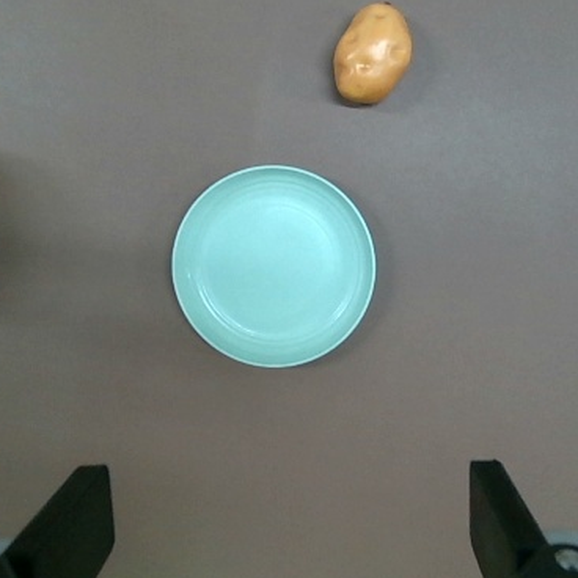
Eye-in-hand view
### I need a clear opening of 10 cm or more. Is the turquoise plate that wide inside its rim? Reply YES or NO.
YES

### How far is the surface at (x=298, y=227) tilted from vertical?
89°

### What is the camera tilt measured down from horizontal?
80°

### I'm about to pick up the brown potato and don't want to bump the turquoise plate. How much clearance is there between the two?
8 cm

